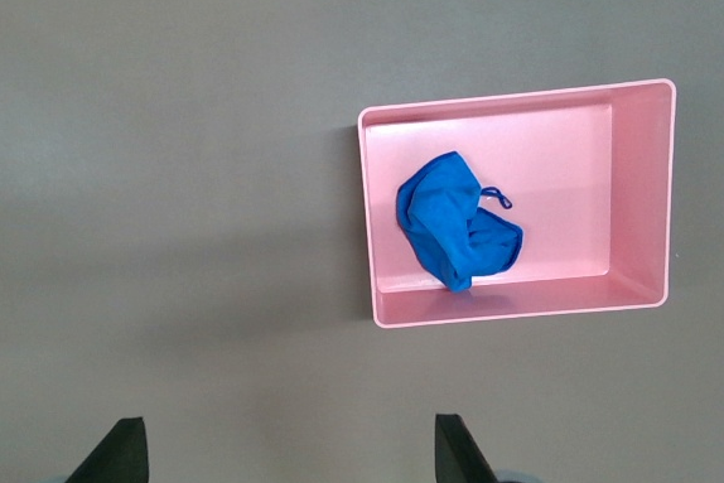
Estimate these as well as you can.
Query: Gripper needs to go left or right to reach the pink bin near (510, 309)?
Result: Right
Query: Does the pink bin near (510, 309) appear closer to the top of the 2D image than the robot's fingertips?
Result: Yes
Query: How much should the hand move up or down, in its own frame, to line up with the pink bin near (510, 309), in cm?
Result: Down by 5.7 centimeters
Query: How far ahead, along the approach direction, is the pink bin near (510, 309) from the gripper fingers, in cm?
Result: 38.4 centimeters
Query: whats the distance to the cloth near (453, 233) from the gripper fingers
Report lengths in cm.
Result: 42.6 centimeters
